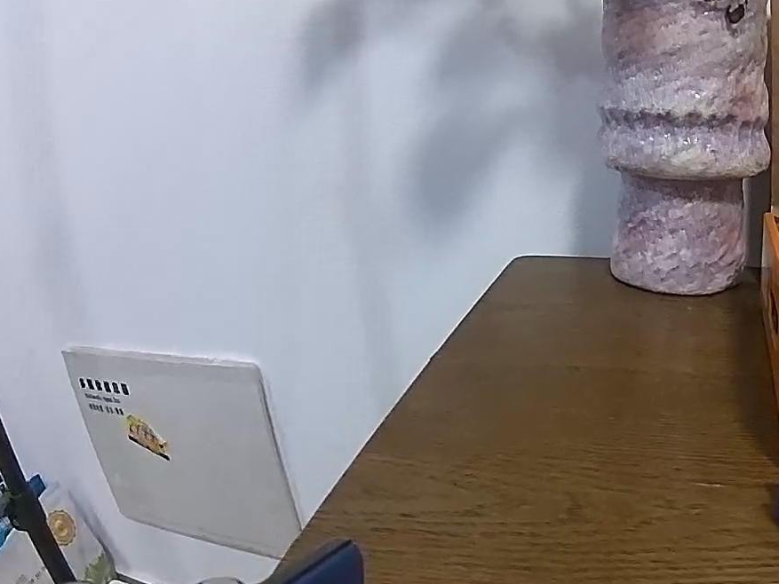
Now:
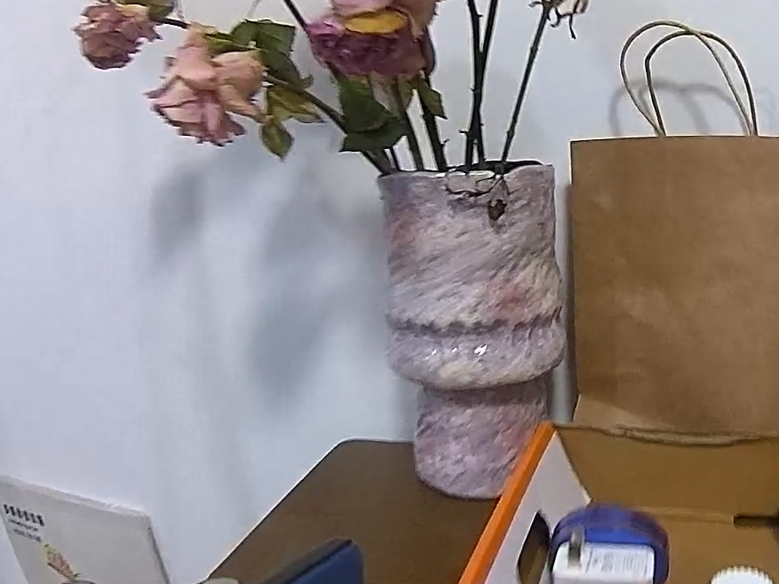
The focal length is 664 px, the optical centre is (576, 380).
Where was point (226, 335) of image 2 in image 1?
[382, 159]
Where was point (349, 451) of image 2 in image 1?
[526, 267]
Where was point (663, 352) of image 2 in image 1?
out of view
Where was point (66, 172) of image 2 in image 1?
[191, 8]
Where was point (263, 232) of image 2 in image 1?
[435, 53]
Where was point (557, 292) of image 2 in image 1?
[767, 103]
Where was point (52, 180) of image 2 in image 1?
[173, 18]
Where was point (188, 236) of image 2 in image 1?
[344, 60]
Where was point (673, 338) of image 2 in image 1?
out of view
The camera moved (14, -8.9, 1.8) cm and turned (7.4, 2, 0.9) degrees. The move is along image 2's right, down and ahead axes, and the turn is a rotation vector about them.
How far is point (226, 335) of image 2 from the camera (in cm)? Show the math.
Same point in image 1: (382, 159)
Lens distortion: too large to triangulate
Estimated depth ≈ 60.8 cm
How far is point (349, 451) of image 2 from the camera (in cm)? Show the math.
Same point in image 1: (526, 267)
Lens distortion: too large to triangulate
Estimated depth ≈ 56.2 cm
